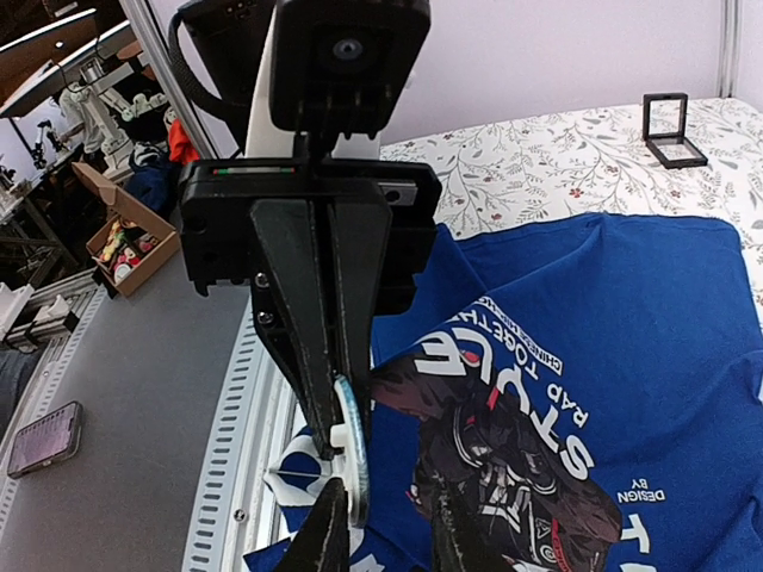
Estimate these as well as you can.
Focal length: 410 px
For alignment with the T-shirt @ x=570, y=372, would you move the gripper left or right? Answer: That's right.
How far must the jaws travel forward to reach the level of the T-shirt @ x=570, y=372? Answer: About 6.6 inches along the axis.
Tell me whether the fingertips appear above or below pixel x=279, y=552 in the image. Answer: In the image, the fingertips are above pixel x=279, y=552.
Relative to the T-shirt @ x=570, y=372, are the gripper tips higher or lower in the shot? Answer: In the shot, the gripper tips appear lower than the T-shirt @ x=570, y=372.
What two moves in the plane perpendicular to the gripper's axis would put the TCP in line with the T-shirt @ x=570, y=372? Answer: Shift 5.6 inches to the right and 3.8 inches down.
